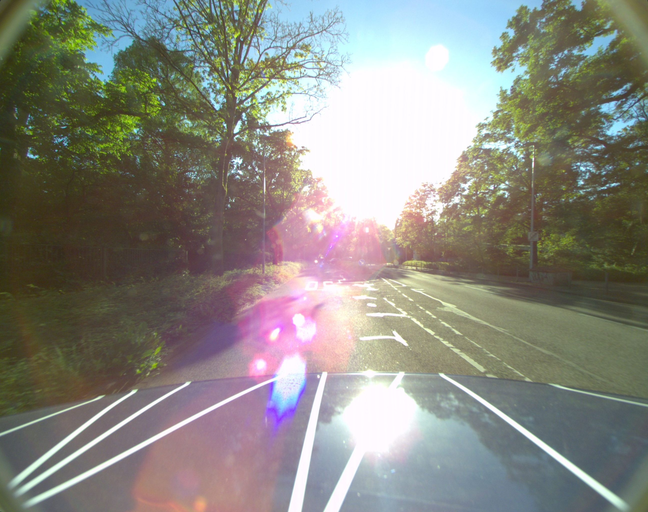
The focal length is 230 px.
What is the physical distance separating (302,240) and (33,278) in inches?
1440

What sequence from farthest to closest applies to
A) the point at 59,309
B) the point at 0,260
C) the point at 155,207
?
the point at 155,207, the point at 0,260, the point at 59,309

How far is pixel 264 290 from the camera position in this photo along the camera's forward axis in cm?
959

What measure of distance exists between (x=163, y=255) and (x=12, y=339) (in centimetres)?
965

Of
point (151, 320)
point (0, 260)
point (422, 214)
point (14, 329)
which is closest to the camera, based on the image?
point (14, 329)

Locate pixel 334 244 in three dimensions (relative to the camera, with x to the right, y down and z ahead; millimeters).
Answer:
(3126, -4870, 78735)

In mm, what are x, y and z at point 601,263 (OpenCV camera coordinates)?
(17994, 306, 14816)

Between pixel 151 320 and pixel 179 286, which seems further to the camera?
pixel 179 286

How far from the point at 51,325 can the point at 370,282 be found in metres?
13.5

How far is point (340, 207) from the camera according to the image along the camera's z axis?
3164cm

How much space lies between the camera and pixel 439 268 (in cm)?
2942

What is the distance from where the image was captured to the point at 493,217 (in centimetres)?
1752

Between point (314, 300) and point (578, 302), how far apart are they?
1061 centimetres

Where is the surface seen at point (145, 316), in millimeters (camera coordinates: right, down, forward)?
(-3758, 1209, 4759)

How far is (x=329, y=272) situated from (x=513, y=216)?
1622cm

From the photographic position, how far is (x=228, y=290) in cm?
736

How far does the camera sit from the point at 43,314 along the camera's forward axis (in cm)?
345

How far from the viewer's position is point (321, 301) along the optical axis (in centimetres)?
864

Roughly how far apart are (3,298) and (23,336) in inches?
204

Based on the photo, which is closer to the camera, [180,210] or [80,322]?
[80,322]

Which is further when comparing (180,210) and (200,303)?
(180,210)

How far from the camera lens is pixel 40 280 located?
631cm

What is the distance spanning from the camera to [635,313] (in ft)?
24.7
